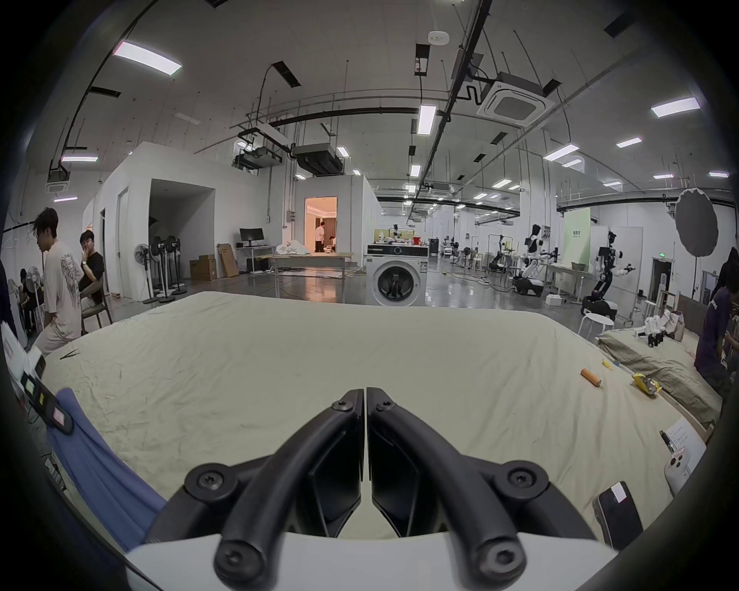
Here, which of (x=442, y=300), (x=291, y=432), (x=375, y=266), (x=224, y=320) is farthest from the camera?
(x=442, y=300)

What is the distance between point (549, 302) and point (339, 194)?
6.33m

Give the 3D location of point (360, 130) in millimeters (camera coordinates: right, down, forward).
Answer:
(-343, -5724, 6158)

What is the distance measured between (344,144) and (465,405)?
8558mm

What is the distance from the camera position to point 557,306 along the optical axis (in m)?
3.10

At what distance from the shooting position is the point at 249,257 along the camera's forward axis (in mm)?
5532

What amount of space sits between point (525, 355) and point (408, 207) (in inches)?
294.55

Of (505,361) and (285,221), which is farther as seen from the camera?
(285,221)

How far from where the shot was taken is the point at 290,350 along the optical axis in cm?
55.6

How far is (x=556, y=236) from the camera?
5.00 m

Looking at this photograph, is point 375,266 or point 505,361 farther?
point 375,266

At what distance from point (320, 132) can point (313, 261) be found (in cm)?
678.6

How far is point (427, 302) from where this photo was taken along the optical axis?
11.007 feet

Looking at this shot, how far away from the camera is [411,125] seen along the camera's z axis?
576.3 cm

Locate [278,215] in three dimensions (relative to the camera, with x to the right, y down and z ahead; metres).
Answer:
(-2.791, -2.468, 6.012)

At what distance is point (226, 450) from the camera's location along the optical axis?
23.0cm

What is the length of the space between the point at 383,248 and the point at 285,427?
1823mm

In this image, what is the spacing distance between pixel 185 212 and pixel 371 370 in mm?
6752

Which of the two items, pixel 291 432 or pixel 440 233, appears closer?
pixel 291 432

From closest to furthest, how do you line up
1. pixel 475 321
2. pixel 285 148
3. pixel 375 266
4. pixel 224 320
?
pixel 224 320, pixel 475 321, pixel 375 266, pixel 285 148

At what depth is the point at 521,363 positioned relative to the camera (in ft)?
1.58

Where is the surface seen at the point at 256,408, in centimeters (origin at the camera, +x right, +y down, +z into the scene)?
(-21.0, 20.6, 33.4)

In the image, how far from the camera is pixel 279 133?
3.67m
